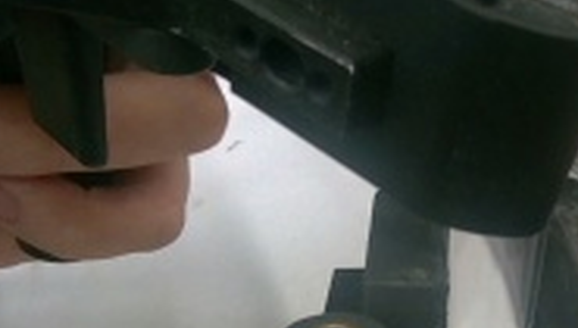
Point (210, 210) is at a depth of 0.30 m.
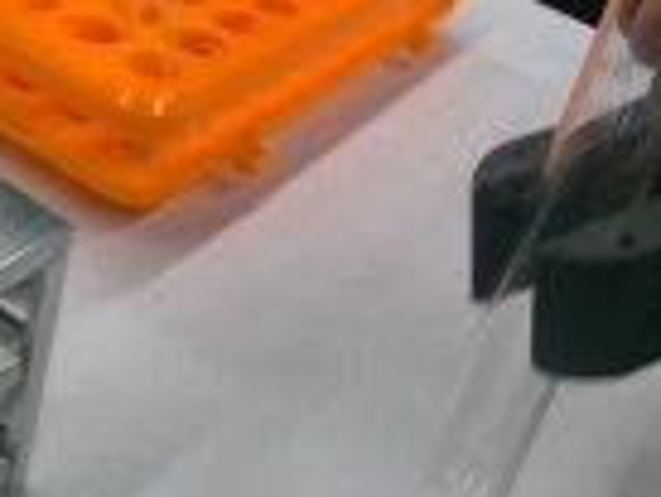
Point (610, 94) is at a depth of 0.14 m.
